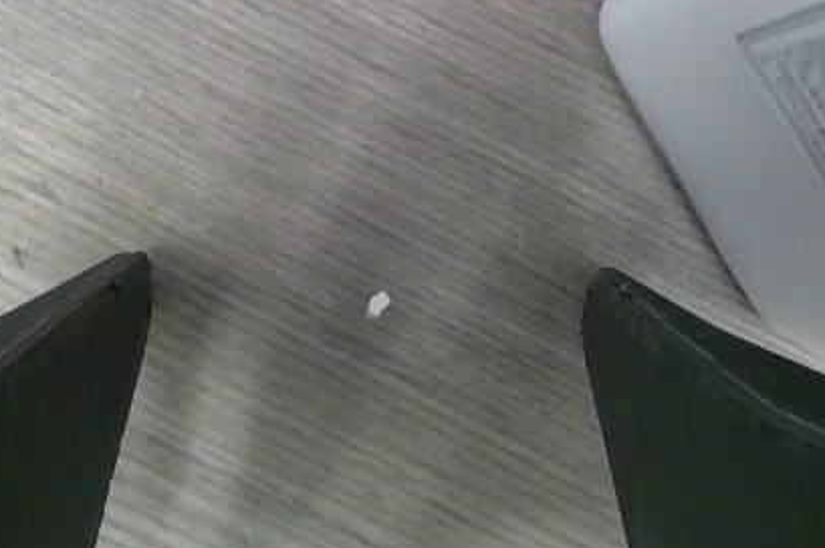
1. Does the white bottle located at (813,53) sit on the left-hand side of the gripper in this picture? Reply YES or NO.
NO
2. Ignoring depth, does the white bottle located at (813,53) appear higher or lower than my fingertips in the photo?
higher
